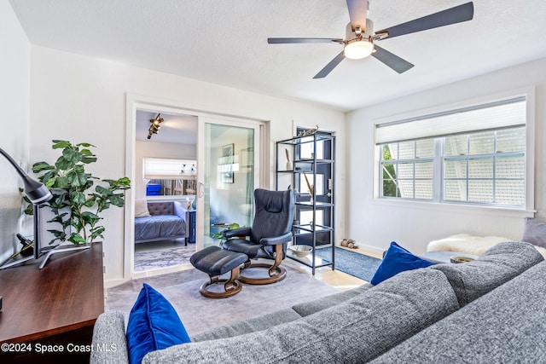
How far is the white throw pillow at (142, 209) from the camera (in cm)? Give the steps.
Opposite edges: (142, 198), (142, 217)
Physical size ≈ 36.4 cm
Size in pixels = 217 − 198 = 19 px
Focal length ≈ 260 px
Distance = focal length × physical size ÷ size in pixels = 260 × 36.4 ÷ 19 = 498.1 cm
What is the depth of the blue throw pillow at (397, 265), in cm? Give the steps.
Opposite edges: (371, 284), (434, 262)
Physical size ≈ 39.9 cm
Size in pixels = √((434 − 371)² + (284 − 262)²) = 67 px
Distance = focal length × physical size ÷ size in pixels = 260 × 39.9 ÷ 67 = 154.8 cm
